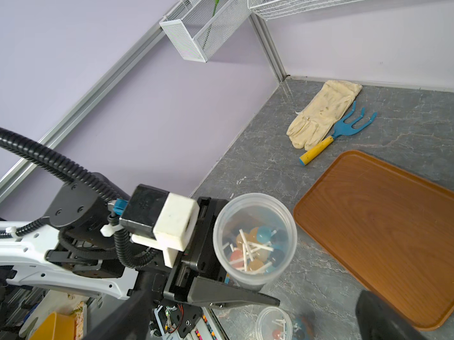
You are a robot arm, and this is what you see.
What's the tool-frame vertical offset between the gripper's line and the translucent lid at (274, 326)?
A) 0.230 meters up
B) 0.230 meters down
B) 0.230 meters down
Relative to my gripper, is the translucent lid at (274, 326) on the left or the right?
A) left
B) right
B) right
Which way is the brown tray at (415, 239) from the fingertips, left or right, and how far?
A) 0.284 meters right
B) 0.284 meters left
A) 0.284 meters right
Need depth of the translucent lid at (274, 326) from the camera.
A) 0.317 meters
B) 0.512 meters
A) 0.317 meters
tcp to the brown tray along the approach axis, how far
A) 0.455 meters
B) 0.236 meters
B) 0.236 meters
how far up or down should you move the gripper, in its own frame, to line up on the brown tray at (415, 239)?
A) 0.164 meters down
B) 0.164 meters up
A) 0.164 meters down
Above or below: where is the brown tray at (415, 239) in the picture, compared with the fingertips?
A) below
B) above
B) above
